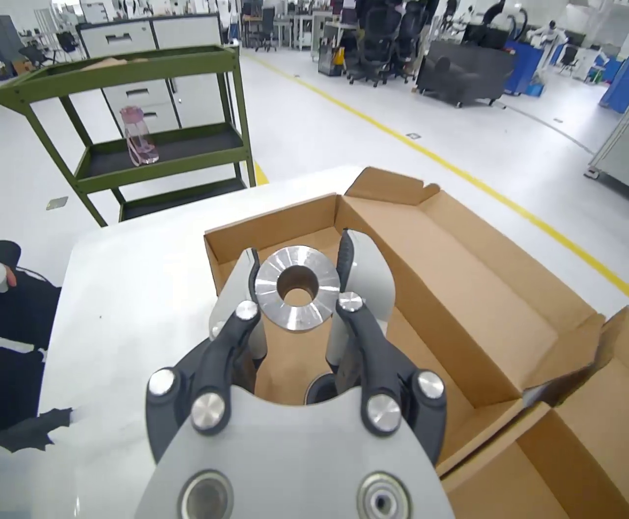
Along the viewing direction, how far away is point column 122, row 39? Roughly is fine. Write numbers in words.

one hundred thirteen centimetres

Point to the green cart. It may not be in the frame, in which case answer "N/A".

column 148, row 98

